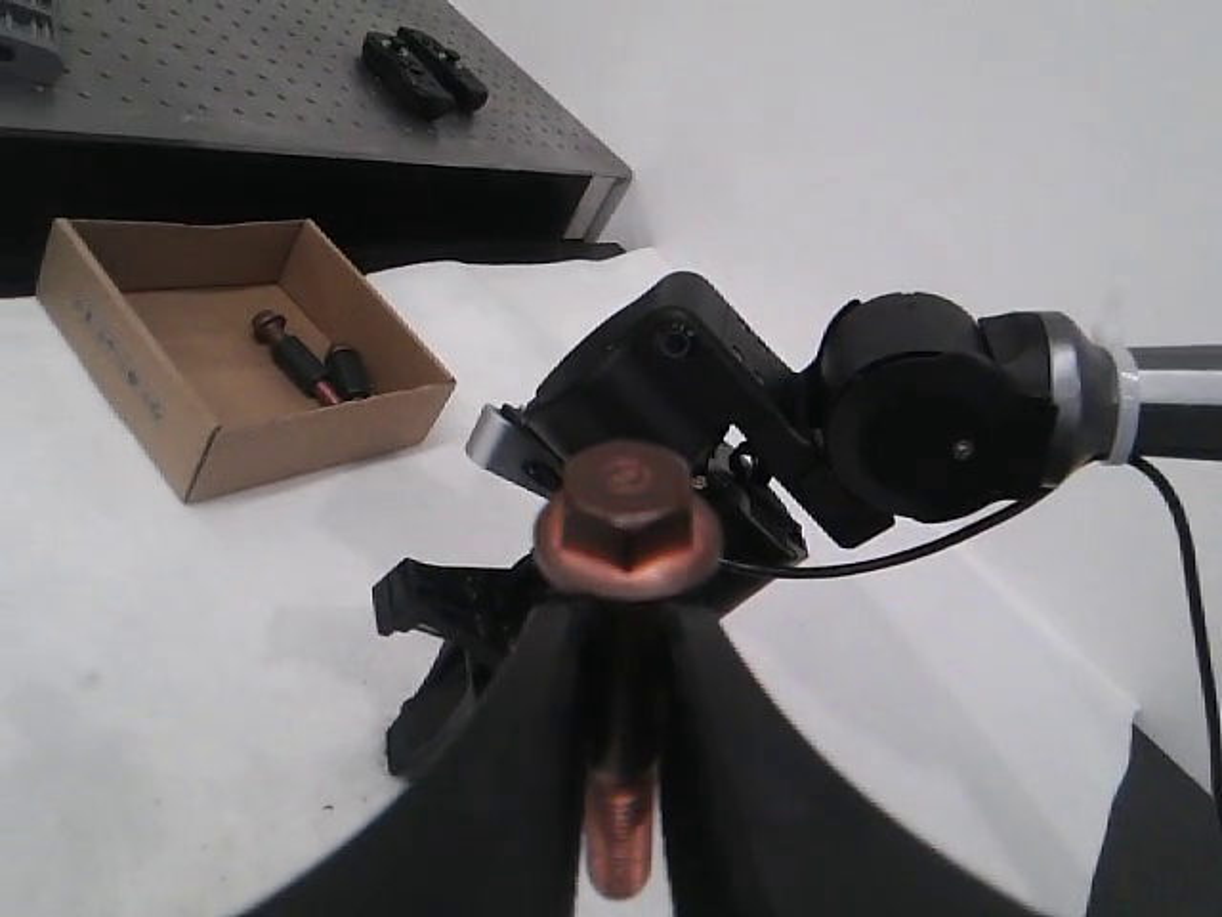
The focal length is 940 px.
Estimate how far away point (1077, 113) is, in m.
0.700
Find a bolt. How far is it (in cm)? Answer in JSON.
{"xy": [629, 545], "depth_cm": 9.3}
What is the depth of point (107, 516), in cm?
41.1
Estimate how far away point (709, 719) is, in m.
0.087
